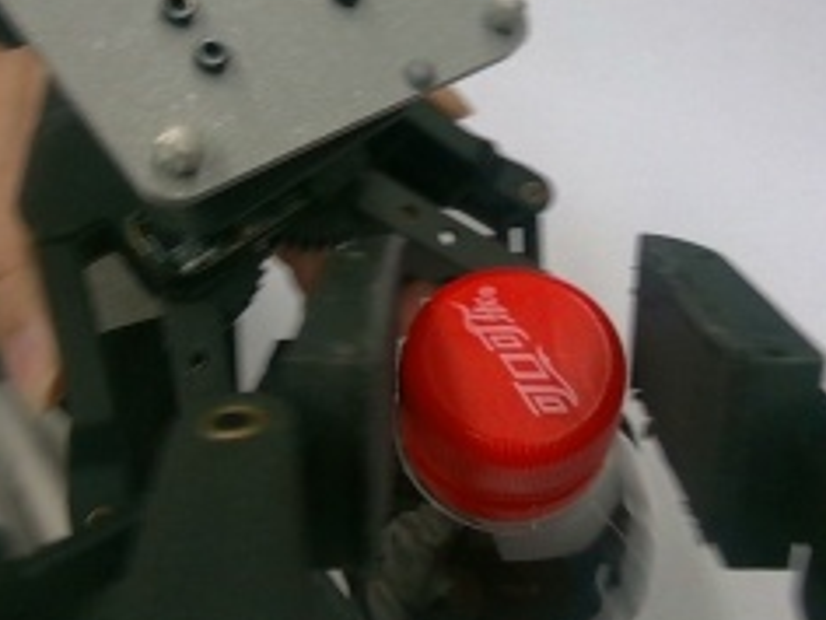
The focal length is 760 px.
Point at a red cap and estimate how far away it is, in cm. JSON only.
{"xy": [512, 373], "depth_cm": 10.3}
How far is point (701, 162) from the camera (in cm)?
36.9
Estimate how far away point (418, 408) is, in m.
0.103
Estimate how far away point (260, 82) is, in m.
0.097
